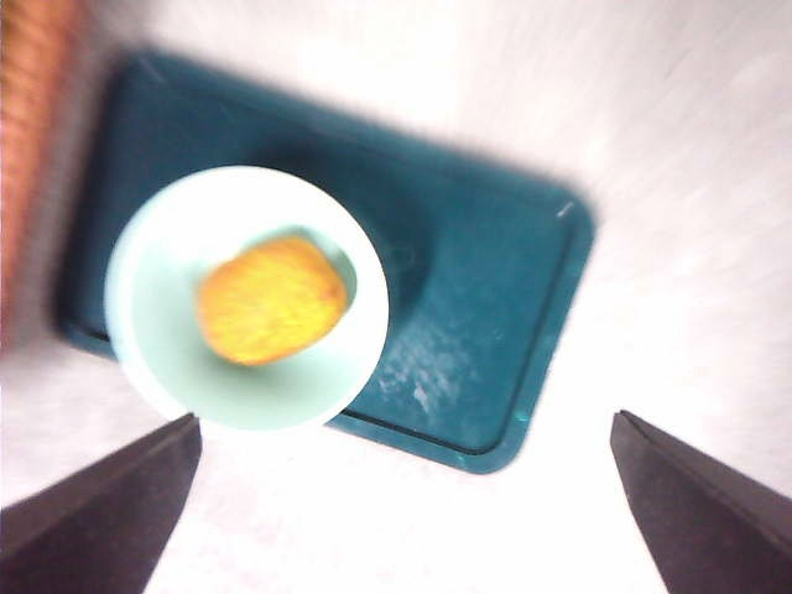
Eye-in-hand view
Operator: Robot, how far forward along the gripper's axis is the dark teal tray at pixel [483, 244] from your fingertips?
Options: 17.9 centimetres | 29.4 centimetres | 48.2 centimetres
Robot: 17.9 centimetres
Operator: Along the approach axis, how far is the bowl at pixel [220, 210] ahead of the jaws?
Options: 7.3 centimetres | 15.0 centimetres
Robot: 15.0 centimetres
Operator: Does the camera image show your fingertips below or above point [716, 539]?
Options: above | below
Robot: above
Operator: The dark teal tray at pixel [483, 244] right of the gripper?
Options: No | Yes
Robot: Yes
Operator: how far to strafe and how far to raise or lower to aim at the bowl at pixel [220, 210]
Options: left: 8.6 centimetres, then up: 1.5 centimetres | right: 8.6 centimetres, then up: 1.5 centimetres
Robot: left: 8.6 centimetres, then up: 1.5 centimetres
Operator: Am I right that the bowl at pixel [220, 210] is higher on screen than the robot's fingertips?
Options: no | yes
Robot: yes
